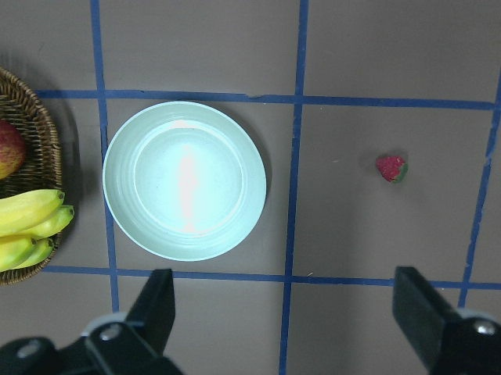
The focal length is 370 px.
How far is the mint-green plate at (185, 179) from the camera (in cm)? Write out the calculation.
True size ≈ 19.7 cm
Edge pixels: (103, 181), (265, 181)
Size in the image = 265 − 103 = 162 px
Distance = focal length × true size ÷ size in the image = 370 × 19.7 ÷ 162 = 45.0 cm
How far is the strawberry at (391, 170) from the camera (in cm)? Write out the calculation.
True size ≈ 3.1 cm
Edge pixels: (391, 156), (391, 182)
Size in the image = 182 − 156 = 26 px
Distance = focal length × true size ÷ size in the image = 370 × 3.1 ÷ 26 = 44.1 cm
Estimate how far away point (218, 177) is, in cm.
45.7
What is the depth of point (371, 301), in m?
0.500
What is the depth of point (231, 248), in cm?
45.7
